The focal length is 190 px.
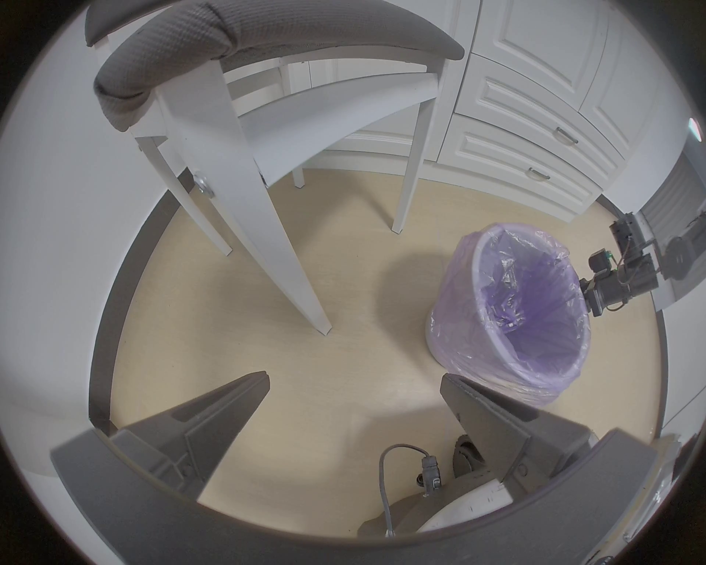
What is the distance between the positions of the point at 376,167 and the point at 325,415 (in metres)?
0.756

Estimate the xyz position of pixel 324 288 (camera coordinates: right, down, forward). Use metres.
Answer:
(-0.067, 0.011, 0.451)

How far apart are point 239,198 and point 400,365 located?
0.396m

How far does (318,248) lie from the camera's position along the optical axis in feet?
1.636

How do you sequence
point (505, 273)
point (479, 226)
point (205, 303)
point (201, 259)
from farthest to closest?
point (479, 226) → point (201, 259) → point (205, 303) → point (505, 273)

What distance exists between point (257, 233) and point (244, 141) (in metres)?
0.055

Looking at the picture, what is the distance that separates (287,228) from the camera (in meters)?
0.532

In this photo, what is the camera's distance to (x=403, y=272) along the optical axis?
468 mm

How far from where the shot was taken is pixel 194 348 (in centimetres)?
37.9

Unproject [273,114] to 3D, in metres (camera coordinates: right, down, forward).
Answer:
(-0.036, -0.078, 0.065)

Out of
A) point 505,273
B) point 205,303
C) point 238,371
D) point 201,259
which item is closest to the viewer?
point 505,273

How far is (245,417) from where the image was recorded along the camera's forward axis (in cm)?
6.7

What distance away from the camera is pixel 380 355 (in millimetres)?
386

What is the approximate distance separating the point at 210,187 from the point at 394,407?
42.8 cm

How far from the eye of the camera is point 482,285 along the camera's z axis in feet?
0.640

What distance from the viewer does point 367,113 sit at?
0.114 metres

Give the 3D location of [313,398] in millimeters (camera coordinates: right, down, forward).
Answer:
(-79, 234, 348)

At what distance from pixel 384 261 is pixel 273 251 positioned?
0.380m

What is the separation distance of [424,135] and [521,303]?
1.116 feet

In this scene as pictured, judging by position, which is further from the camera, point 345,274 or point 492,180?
point 492,180

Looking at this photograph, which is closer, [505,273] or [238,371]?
[505,273]

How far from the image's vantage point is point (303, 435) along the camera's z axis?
1.035 feet

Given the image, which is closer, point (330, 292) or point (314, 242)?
point (330, 292)
